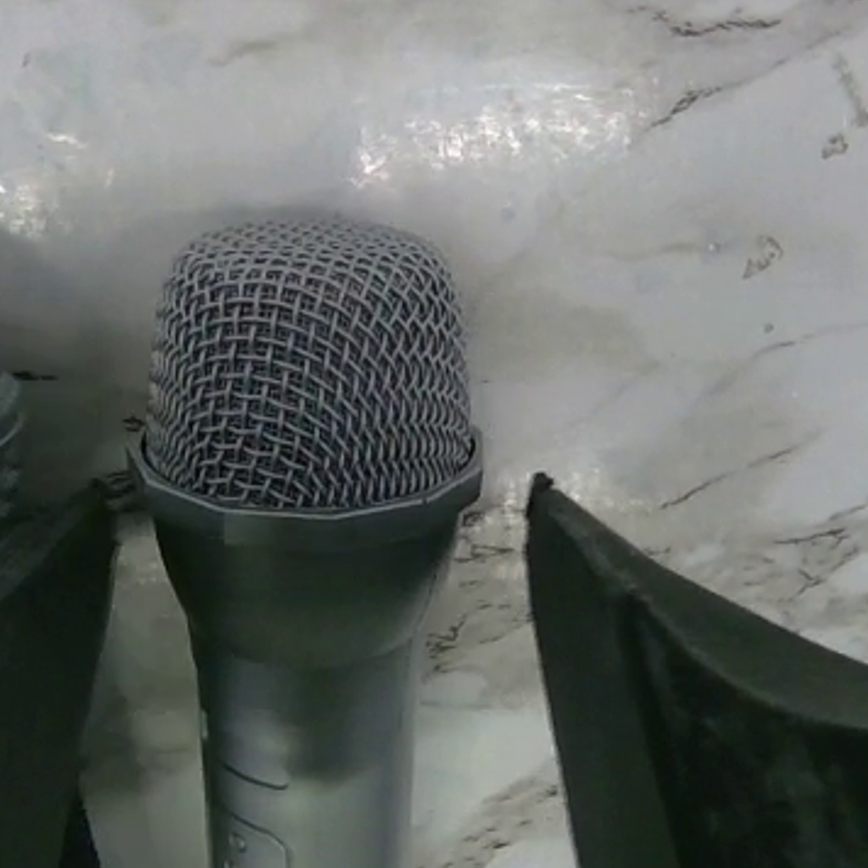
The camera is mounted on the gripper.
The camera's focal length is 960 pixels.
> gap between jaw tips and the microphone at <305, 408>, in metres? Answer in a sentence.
Measured from the fingertips, the microphone at <305, 408> is 0.033 metres away.
